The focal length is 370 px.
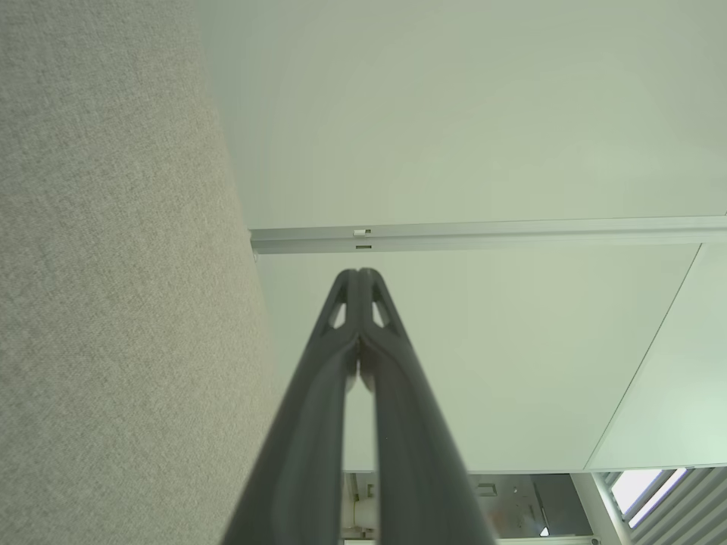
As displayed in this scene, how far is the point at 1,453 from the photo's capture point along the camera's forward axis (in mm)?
125

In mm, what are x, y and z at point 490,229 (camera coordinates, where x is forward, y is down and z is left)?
(708, -81, -240)

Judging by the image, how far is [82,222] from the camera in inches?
6.48

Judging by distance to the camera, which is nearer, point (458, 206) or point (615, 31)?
point (615, 31)

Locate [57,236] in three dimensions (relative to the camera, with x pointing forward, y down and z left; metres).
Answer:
(0.151, -0.016, 0.133)

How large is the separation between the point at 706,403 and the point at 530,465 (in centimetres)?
47.8

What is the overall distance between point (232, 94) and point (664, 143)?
27.96 inches

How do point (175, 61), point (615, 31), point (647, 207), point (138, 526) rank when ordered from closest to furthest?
point (138, 526)
point (175, 61)
point (615, 31)
point (647, 207)

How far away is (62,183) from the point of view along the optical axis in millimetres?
154

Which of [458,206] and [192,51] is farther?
[458,206]

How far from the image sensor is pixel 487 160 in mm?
634

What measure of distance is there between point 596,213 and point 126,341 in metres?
0.739

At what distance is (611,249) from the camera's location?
0.729m

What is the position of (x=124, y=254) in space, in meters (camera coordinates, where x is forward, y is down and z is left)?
(0.194, -0.010, 0.131)

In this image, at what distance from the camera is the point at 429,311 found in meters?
0.822

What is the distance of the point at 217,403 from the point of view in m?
0.302

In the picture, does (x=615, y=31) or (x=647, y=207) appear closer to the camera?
(x=615, y=31)

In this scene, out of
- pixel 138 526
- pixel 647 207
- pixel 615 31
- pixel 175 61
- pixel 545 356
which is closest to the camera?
pixel 138 526

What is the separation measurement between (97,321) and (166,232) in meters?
0.080

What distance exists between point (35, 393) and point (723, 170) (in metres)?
0.898

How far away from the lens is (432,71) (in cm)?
56.6

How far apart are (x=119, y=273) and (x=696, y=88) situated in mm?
767

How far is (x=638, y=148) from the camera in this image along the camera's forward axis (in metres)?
0.600
